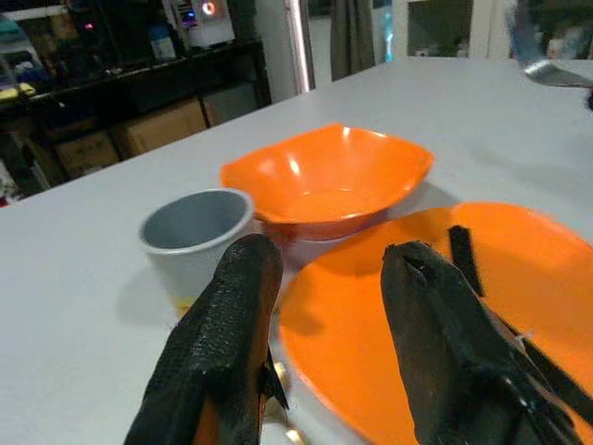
Prompt: How far is the spot at pixel (x=509, y=187) to the spot at pixel (x=561, y=369)?
[A] 11.8 centimetres
[B] 40.1 centimetres
[C] 21.7 centimetres
Response: C

Prompt: How far does the camera sit from the spot at pixel (x=509, y=187)?
[A] 80.0 centimetres
[B] 37.4 centimetres
[C] 54.7 centimetres
Response: B

Prompt: i need the depth for the spot at pixel (x=400, y=335)
[A] 9.0 centimetres
[B] 5.4 centimetres
Response: A

Prompt: Give me the direct distance from the spot at pixel (x=490, y=227) to the spot at pixel (x=316, y=387).
[A] 33.7 centimetres
[B] 19.6 centimetres
[C] 6.6 centimetres
[D] 11.4 centimetres
Response: B

Prompt: What's the camera's distance to the spot at pixel (x=561, y=369)?
[A] 36.8 centimetres
[B] 20.2 centimetres
Response: B

